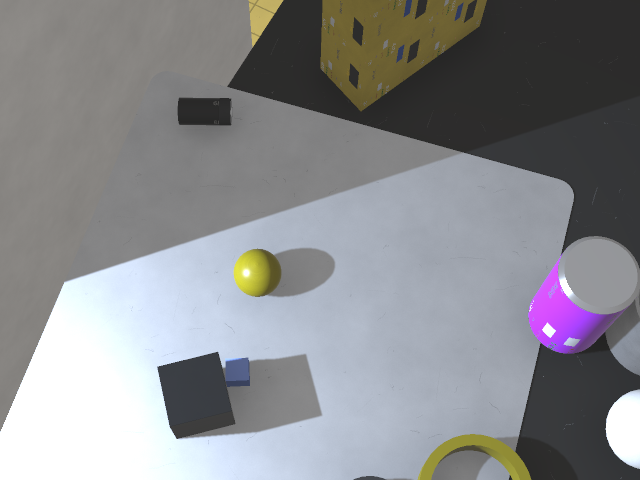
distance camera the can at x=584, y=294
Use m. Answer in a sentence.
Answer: The can at x=584, y=294 appears at a camera distance of 0.80 meters.
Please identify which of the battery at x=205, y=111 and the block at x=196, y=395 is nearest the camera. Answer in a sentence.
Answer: The battery at x=205, y=111 and the block at x=196, y=395 differ in depth, and the closer of them is the block.
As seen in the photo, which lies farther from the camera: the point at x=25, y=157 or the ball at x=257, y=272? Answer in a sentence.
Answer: Between the ball at x=257, y=272 and the point at x=25, y=157, the one that lies farther from the camera is the point at x=25, y=157.
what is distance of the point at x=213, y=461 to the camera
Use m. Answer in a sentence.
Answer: The camera is separated from the point at x=213, y=461 by 0.87 meters.
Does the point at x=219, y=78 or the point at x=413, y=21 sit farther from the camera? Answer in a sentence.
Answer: Ranking the point at x=219, y=78 and the point at x=413, y=21 by depth, the farther comes out as the point at x=219, y=78.
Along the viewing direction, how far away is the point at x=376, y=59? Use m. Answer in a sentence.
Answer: The z-distance from the camera to the point at x=376, y=59 is 0.92 meters.
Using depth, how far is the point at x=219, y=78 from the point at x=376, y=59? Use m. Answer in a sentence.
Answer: The point at x=376, y=59 lies at a distance from the point at x=219, y=78 of about 0.78 meters.
